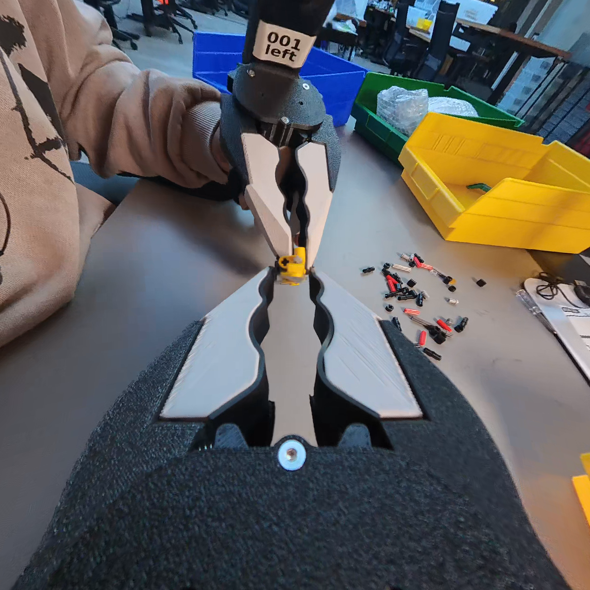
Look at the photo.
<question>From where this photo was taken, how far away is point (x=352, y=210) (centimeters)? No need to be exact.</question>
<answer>Around 37 cm.</answer>
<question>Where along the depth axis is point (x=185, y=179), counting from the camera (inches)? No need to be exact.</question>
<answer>Around 12 in.</answer>
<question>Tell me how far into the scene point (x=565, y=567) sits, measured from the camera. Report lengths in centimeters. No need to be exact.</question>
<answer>Around 16 cm.</answer>
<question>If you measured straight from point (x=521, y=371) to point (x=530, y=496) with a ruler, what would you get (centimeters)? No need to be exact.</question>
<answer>Around 11 cm.</answer>
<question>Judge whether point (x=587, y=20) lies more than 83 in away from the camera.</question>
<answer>Yes.</answer>
